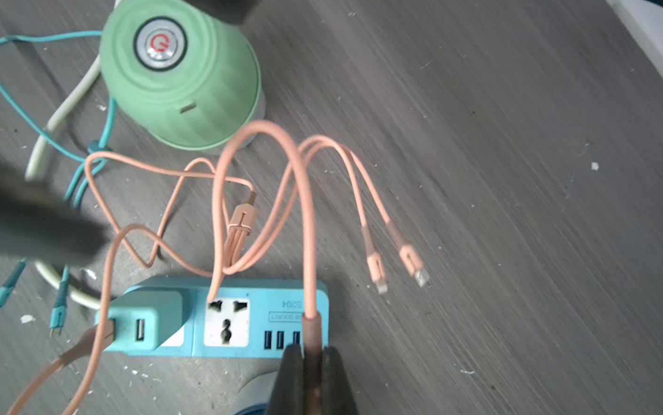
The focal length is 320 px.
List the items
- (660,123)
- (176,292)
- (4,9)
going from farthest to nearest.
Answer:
(660,123), (4,9), (176,292)

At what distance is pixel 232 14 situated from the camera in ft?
0.284

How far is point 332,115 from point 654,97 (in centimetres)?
31.0

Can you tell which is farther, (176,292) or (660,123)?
(660,123)

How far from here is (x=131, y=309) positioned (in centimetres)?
19.8

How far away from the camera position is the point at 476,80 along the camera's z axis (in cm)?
28.7

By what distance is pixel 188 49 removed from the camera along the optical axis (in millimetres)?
164

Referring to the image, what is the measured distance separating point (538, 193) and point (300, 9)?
27.1 centimetres

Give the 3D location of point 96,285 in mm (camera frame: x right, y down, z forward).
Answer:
(-200, 61, 272)

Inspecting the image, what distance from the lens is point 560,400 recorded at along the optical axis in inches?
11.29

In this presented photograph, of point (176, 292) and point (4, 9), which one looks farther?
point (4, 9)

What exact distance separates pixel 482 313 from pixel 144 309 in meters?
0.264

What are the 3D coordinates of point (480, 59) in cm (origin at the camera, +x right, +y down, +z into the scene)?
(14.0, -13.0, 28.8)

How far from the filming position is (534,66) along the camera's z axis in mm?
291

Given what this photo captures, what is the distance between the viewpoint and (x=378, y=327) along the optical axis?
0.924ft

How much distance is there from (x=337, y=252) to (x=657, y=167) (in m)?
0.309

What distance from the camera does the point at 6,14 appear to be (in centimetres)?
27.0
